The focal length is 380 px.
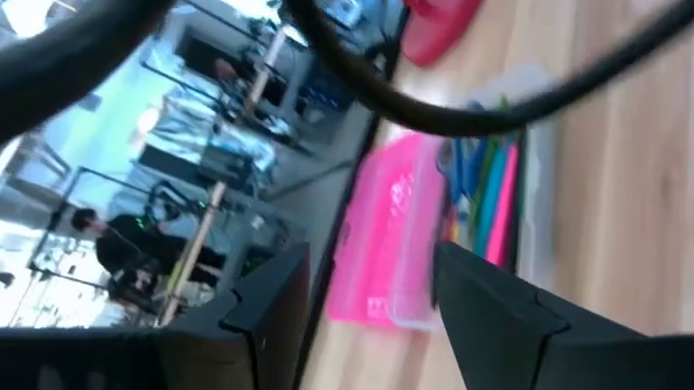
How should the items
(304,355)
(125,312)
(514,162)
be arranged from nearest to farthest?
(514,162)
(304,355)
(125,312)

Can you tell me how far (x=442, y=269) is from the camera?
97 mm

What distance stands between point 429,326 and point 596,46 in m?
0.25

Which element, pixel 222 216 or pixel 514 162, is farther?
pixel 222 216

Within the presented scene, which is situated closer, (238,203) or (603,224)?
(603,224)

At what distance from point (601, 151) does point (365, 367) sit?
0.29 m

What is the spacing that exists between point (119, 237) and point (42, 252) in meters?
0.67

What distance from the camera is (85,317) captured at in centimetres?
296.2

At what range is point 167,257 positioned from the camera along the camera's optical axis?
2980 millimetres

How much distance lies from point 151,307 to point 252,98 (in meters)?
2.06

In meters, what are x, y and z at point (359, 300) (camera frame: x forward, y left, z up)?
(0.438, -0.014, -0.122)

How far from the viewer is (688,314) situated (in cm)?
18.5

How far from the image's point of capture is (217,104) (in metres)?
3.60

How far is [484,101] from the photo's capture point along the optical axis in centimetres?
34.8

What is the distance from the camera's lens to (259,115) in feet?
12.07

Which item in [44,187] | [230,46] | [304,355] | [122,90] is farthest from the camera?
[230,46]

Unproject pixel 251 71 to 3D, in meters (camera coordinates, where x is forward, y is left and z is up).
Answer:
(3.709, 0.943, 1.218)

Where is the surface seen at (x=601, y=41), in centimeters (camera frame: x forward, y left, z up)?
(29.1, -19.5, 11.8)

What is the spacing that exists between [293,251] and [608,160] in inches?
9.56

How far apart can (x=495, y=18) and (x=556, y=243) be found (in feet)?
0.96

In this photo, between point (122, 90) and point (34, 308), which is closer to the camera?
point (34, 308)

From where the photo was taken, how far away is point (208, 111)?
357.0 centimetres

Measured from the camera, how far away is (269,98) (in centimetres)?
370.5
